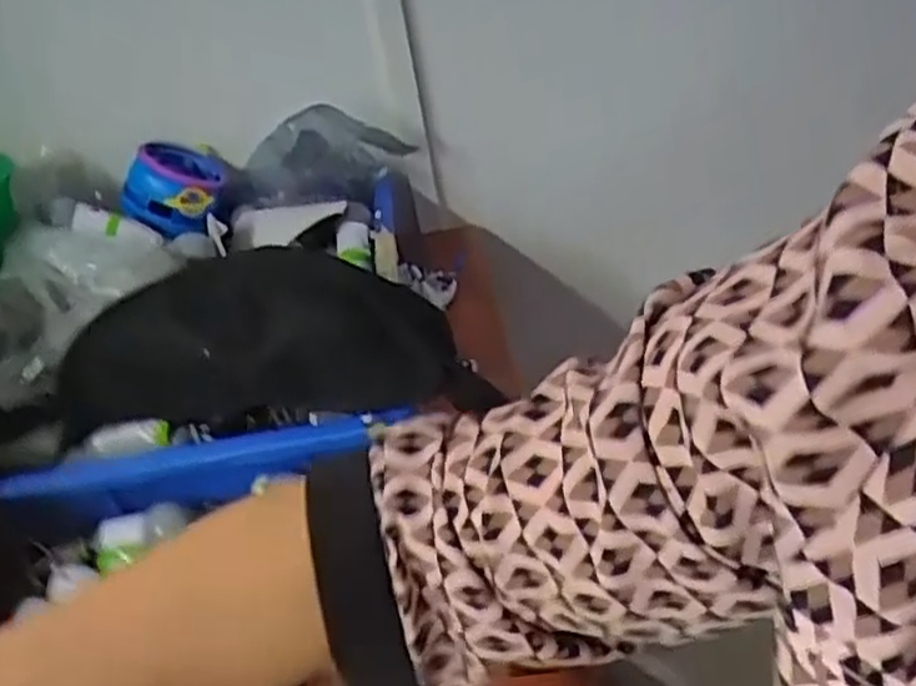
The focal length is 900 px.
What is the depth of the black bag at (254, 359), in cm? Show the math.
Edges: (61, 435), (503, 393)
Physical span: about 29.3 cm
Apparent span = sqrt((503 - 61)^2 + (435 - 393)^2) = 444 px
Distance = focal length * physical span / apparent span = 900 * 29.3 / 444 = 59.4 cm
